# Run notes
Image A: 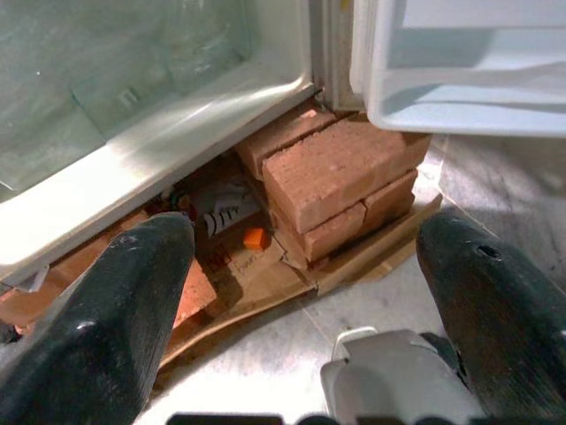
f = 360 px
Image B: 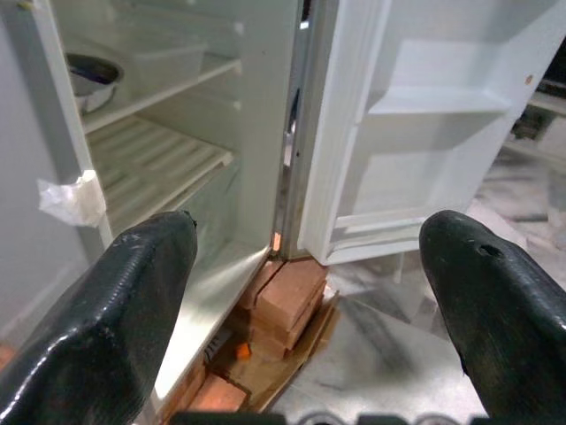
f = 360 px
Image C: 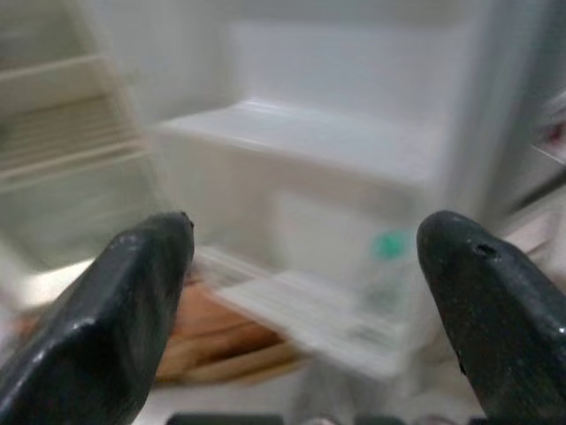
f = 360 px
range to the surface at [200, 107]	44.0 centimetres.
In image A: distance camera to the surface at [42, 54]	33.8 centimetres.
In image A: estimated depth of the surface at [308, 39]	40.7 centimetres.
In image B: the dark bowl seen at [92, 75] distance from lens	39.5 centimetres.
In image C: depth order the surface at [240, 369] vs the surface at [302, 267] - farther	The surface at [240, 369].
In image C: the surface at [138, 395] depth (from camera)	7.0 centimetres.
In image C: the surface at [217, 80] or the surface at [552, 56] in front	The surface at [552, 56].
